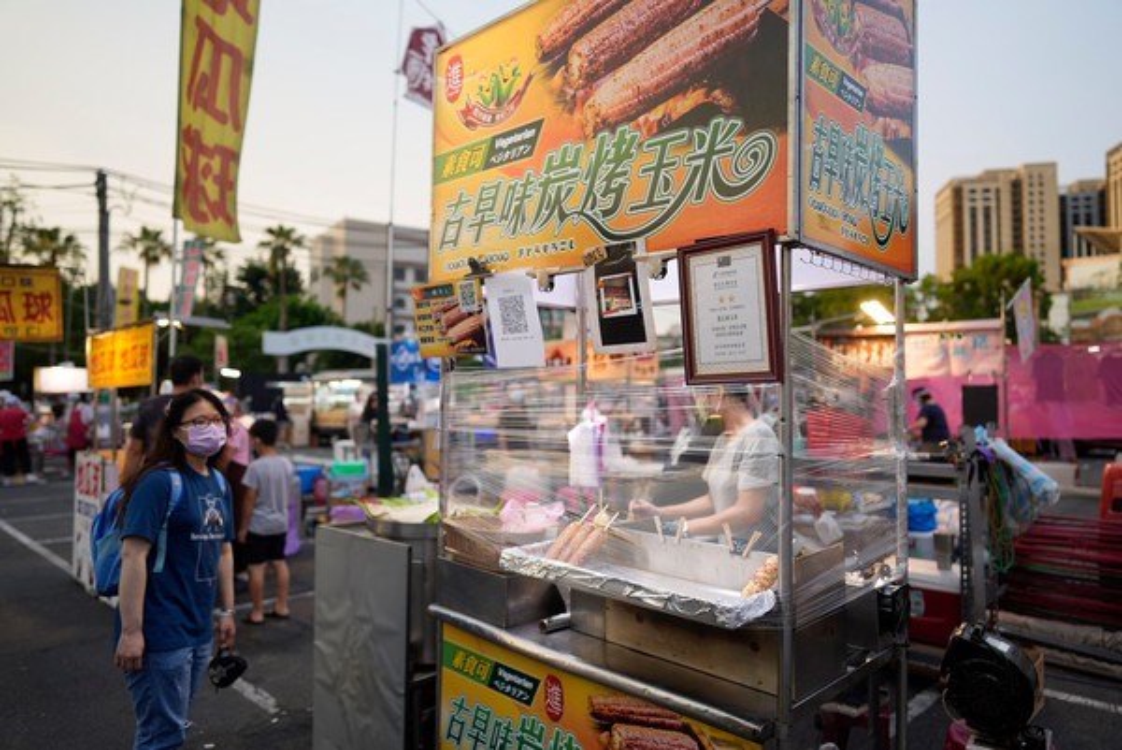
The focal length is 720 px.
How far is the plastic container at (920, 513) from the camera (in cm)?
577.3
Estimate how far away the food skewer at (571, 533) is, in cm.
301.2
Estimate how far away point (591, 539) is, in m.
2.916
